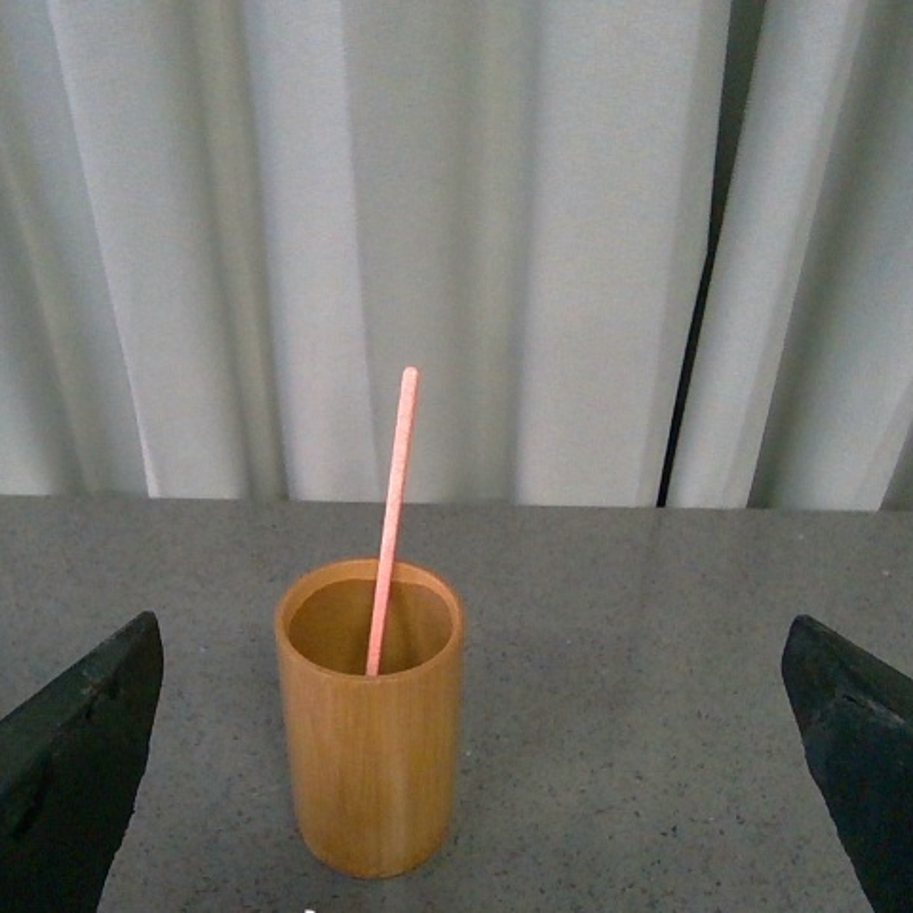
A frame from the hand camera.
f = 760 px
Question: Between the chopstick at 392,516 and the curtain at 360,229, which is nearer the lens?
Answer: The chopstick is closer to the camera.

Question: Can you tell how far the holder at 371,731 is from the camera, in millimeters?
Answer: Close to 305 mm.

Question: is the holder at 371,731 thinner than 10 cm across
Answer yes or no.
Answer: Yes

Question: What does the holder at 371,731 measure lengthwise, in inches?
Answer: Looks like 5.8 in.

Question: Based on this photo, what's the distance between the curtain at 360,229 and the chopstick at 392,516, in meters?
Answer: It's about 0.255 m.

